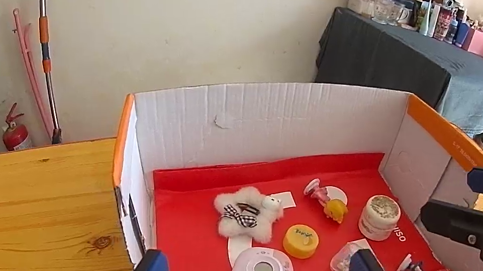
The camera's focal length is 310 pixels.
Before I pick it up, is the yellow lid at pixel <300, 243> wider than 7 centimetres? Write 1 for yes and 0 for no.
0
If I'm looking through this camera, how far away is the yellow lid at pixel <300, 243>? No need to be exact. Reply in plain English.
Depth: 26 centimetres.
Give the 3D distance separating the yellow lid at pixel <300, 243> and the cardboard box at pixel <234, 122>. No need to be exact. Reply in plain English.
It comes to 12 centimetres.
